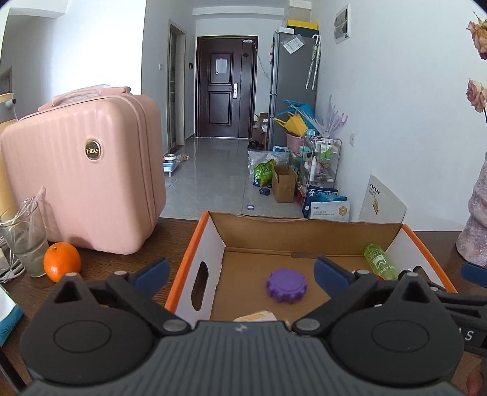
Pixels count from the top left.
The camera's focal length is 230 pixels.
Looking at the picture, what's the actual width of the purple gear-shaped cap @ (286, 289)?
About 5.4 cm.
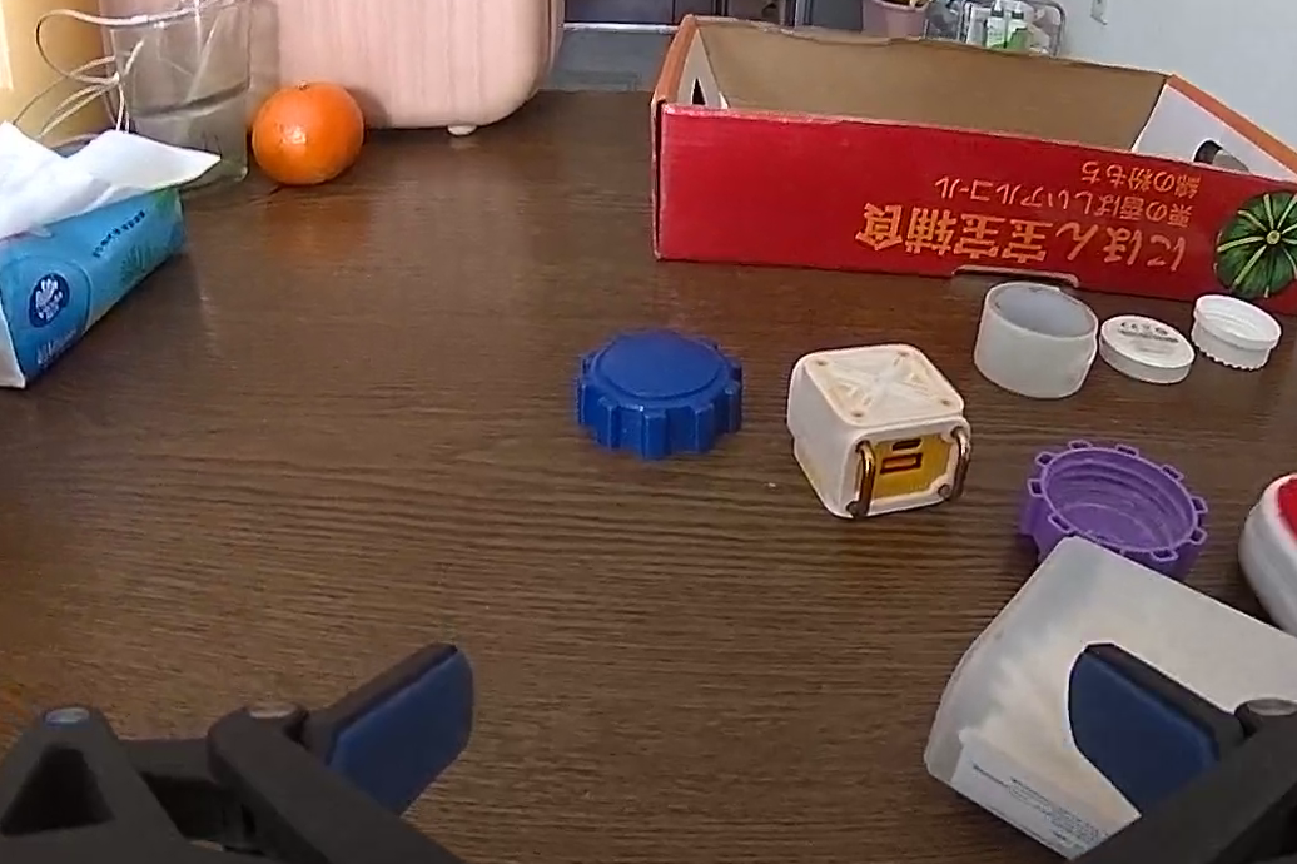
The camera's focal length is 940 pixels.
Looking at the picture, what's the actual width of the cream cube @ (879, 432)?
About 5.3 cm.
